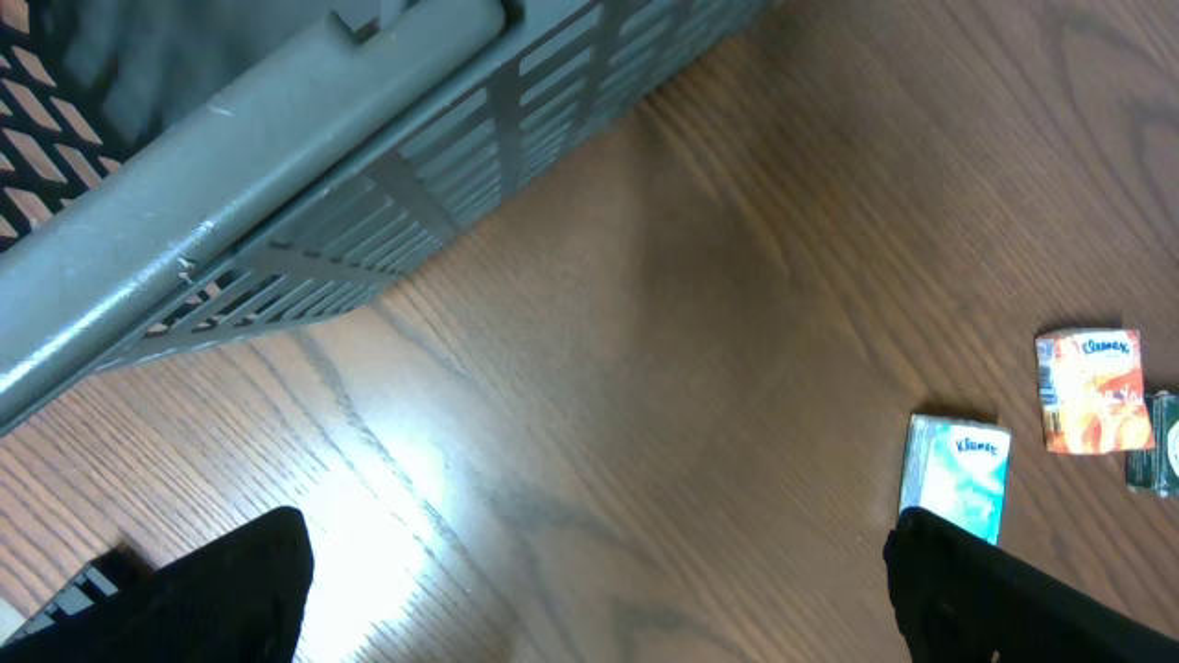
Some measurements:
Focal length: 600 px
**Identify the pale green packet and give its position relative to the camera as x, y, z in cm, using the axes x right, y down, z forward.**
(20.9, 6.8, 34.4)

